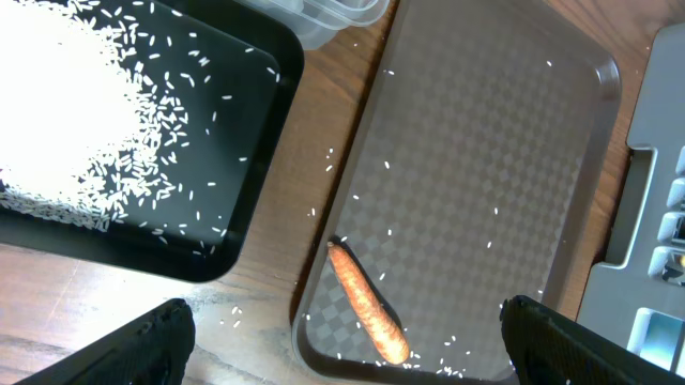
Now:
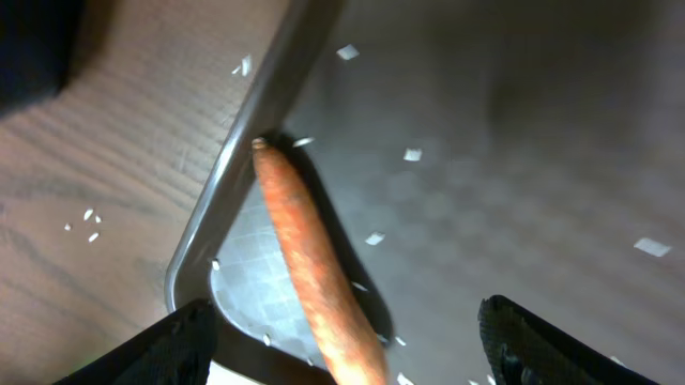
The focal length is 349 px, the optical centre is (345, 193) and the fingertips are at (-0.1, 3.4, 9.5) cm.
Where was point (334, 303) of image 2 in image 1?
[378, 309]
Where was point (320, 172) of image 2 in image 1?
[354, 250]
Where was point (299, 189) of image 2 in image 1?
[351, 260]
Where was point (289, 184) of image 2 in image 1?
[347, 259]
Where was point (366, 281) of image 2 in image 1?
[383, 300]
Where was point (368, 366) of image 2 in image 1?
[400, 338]
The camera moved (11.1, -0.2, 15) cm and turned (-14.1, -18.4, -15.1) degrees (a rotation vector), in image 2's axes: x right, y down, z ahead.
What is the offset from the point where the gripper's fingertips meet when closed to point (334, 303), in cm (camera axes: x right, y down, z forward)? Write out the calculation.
In image 1: (378, 309)
Lens distortion: small
Corrected for the turn = (378, 309) rotated by (14.1, 18.4, 15.1) degrees = (471, 244)
Disparity in x = 471 − 334 = 137 px
Pixels from centre = 471 − 345 = 126 px
Depth = (focal length × move right − pixels from centre × move ahead) ÷ disparity = (349 × 11.1 − 126 × 15) ÷ 137 = (3873.9 − 1890) ÷ 137 = 1983.9 ÷ 137 = 14.5 cm
Right of the camera = (x − centre x) × depth ÷ focal length = (334 − 345) × 14.5 ÷ 349 = -0.5 cm
Down from the camera = (y − centre y) × depth ÷ focal length = (303 − 193) × 14.5 ÷ 349 = 4.6 cm
Offset = (right, down, depth) − fingertips = (-0.5, 4.6, 14.5) − (-0.1, 3.4, 9.5) = (-0.4, 1.2, 5.0) cm
Between the fingers? no
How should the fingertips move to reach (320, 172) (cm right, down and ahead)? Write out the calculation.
In image 1: (354, 250)
Lens distortion: small
Corrected for the turn = (354, 250) rotated by (14.1, 18.4, 15.1) degrees = (465, 180)
Disparity in x = 465 − 320 = 145 px
Pixels from centre = 465 − 345 = 120 px
Depth = (focal length × move right − pixels from centre × move ahead) ÷ disparity = (349 × 11.1 − 120 × 15) ÷ 145 = (3873.9 − 1800) ÷ 145 = 2073.9 ÷ 145 = 14.3 cm
Right of the camera = (x − centre x) × depth ÷ focal length = (320 − 345) × 14.3 ÷ 349 = -1.0 cm
Down from the camera = (y − centre y) × depth ÷ focal length = (172 − 193) × 14.3 ÷ 349 = -0.9 cm
Offset = (right, down, depth) − fingertips = (-1.0, -0.9, 14.3) − (-0.1, 3.4, 9.5) = (-0.9, -4.3, 4.8) cm
Between the fingers? no
